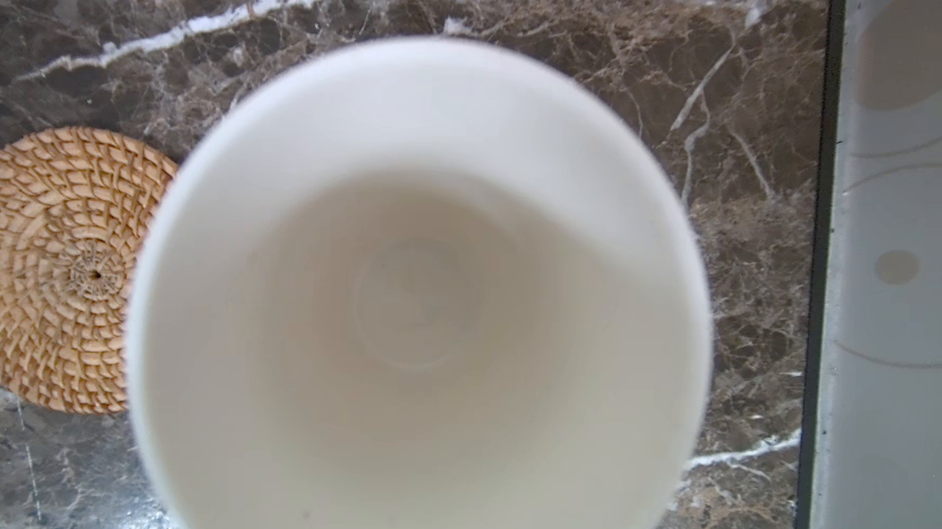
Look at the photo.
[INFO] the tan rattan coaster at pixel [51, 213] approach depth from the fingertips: 8 centimetres
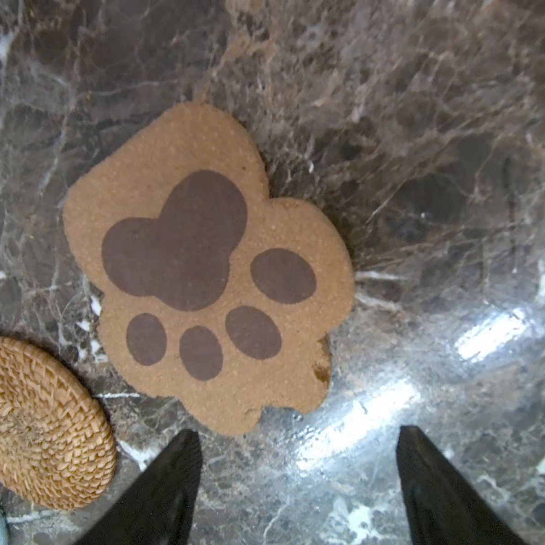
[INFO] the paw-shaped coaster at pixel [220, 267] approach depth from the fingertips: 5 centimetres
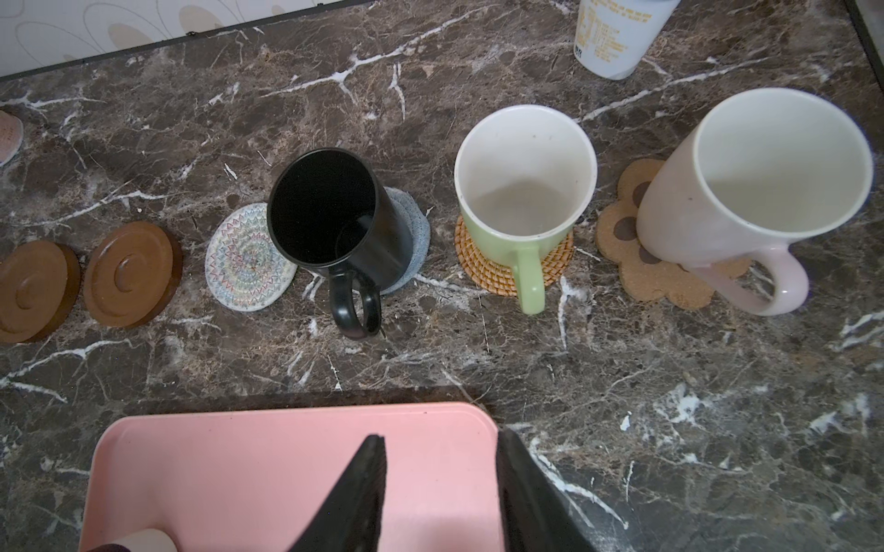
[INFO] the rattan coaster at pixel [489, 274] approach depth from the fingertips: 19 centimetres
